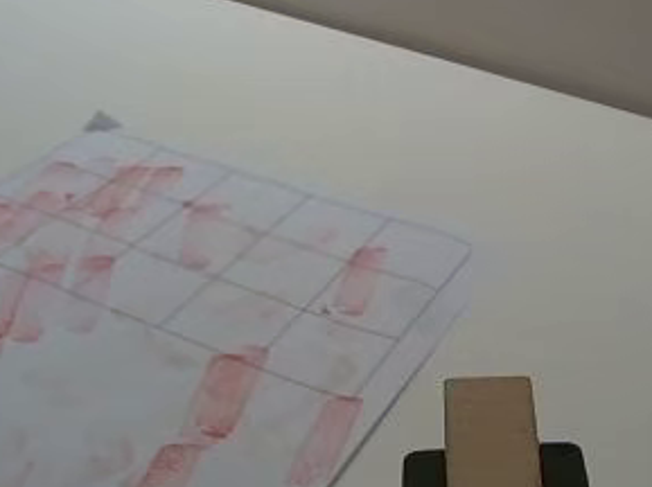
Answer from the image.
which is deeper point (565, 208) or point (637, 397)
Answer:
point (565, 208)
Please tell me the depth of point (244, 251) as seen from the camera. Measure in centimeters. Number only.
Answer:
35.2
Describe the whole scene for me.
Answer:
A pale sheet with a drawn grid lies on a white surface, with reddish, roughly rectangular marks scattered over it. A tan piece with black parts on either side comes in at the bottom right. A plain grey-brown area shows beyond the edge of the white surface.
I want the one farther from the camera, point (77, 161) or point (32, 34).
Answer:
point (32, 34)
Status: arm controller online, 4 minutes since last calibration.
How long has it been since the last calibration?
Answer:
4 minutes
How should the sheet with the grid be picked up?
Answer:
Gently by an edge, without creasing or smearing it
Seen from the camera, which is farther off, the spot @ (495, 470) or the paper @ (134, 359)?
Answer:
paper
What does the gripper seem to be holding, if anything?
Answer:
Apparently a tan, block-like piece
